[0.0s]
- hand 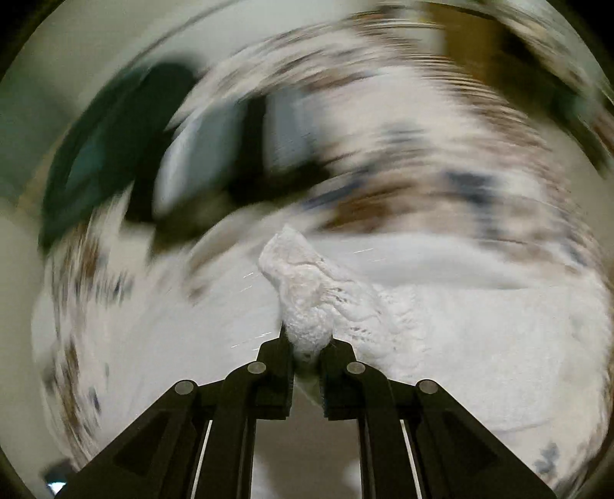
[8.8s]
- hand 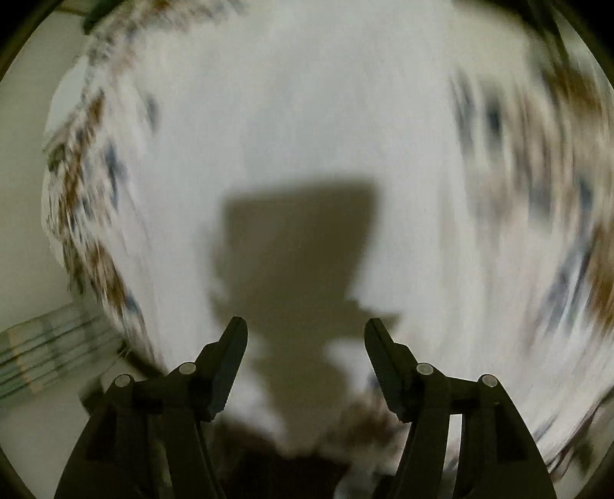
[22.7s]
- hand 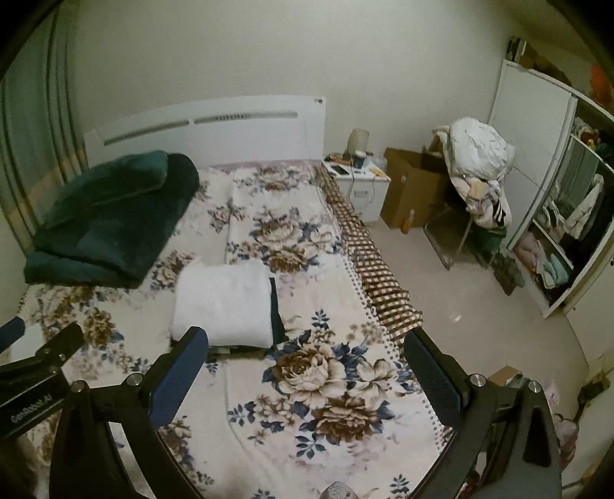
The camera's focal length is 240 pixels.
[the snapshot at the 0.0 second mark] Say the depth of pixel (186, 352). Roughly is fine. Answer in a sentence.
The distance from the camera to pixel (186, 352) comes out to 26 centimetres.
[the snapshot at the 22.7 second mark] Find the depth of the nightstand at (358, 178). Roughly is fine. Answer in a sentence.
Looking through the camera, the nightstand at (358, 178) is about 143 centimetres away.
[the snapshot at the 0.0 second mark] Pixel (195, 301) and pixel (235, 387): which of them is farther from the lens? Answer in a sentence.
Of pixel (195, 301) and pixel (235, 387), the one sitting further away is pixel (195, 301).
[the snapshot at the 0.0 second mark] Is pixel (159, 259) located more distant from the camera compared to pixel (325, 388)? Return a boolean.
true
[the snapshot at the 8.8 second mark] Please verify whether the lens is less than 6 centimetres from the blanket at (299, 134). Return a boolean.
true
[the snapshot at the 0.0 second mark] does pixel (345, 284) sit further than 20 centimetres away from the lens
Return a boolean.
false
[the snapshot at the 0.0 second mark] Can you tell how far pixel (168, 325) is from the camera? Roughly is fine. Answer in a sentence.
In camera coordinates, pixel (168, 325) has a depth of 29 centimetres.
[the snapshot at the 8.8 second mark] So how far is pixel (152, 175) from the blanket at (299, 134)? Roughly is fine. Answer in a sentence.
The distance of pixel (152, 175) from the blanket at (299, 134) is about 4 centimetres.
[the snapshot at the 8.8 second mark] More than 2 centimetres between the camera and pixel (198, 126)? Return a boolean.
true
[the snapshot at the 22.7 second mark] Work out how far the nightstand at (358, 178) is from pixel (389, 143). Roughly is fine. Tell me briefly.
Straight-line distance, the nightstand at (358, 178) to pixel (389, 143): 57 centimetres.
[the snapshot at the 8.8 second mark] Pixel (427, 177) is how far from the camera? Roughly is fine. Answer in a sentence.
The distance between the lens and pixel (427, 177) is 4 centimetres.
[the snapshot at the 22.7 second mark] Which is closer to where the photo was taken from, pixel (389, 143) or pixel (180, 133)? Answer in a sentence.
Comparing pixel (389, 143) with pixel (180, 133), the nearer to the camera is pixel (180, 133).
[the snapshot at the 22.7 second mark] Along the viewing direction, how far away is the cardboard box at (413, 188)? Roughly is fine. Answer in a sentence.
From the lens, the cardboard box at (413, 188) is about 153 centimetres away.
